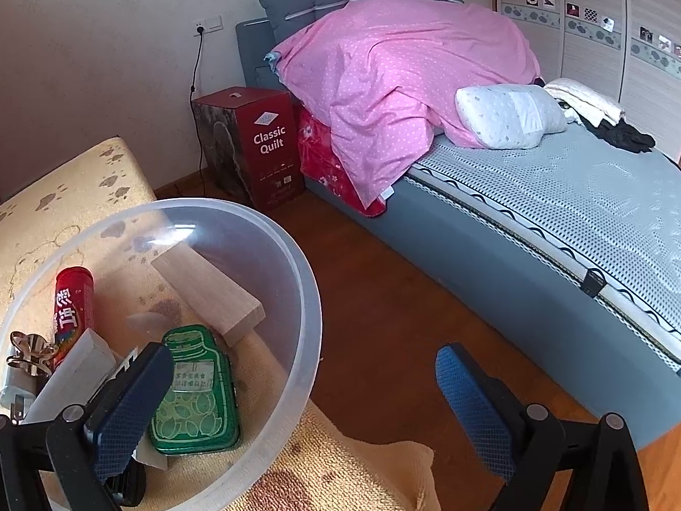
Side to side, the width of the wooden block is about 0.029m.
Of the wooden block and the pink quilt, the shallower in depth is the wooden block.
